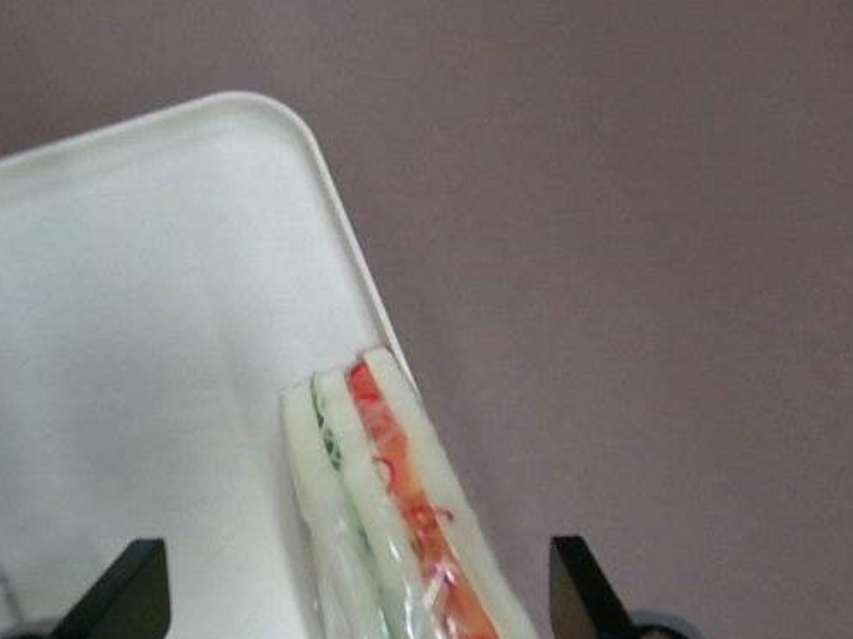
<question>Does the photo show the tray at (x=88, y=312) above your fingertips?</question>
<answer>Yes.</answer>
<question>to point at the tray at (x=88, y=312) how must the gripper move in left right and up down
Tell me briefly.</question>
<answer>The offset is 0.120 meters left and 0.041 meters up.</answer>
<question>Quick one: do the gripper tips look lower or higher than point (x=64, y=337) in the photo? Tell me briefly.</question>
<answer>In the photo, the gripper tips appear lower than point (x=64, y=337).</answer>
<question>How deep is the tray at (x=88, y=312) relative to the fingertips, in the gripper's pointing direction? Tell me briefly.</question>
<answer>The tray at (x=88, y=312) is 0.117 meters ahead.</answer>
